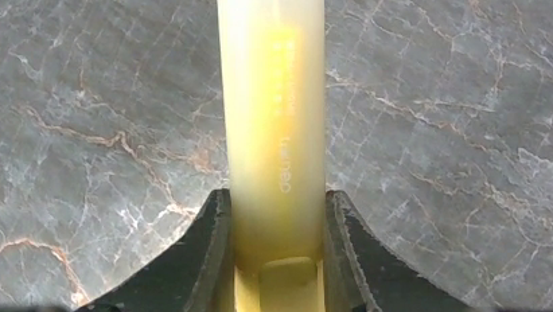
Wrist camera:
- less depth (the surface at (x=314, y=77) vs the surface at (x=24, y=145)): the surface at (x=314, y=77)
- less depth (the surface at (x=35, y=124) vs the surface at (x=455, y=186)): the surface at (x=455, y=186)
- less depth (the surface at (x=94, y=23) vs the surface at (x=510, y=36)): the surface at (x=510, y=36)
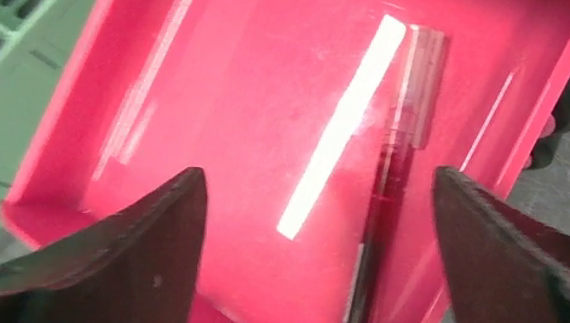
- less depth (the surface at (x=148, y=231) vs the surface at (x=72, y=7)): the surface at (x=148, y=231)
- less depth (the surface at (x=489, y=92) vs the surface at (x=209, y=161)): the surface at (x=489, y=92)
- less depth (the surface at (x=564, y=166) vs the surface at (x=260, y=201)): the surface at (x=260, y=201)
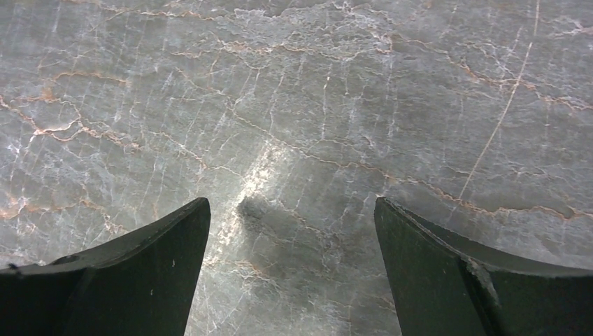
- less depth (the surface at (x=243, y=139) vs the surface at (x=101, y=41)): the surface at (x=243, y=139)
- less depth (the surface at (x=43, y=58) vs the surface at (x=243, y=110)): the surface at (x=243, y=110)
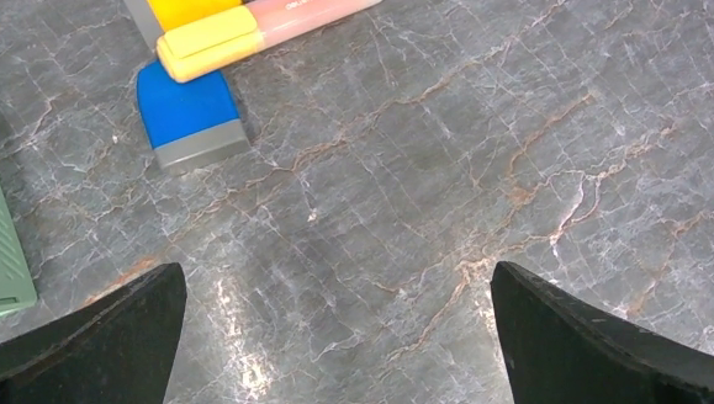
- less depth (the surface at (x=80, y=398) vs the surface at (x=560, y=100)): the surface at (x=80, y=398)
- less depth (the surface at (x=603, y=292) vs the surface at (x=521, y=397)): the surface at (x=521, y=397)
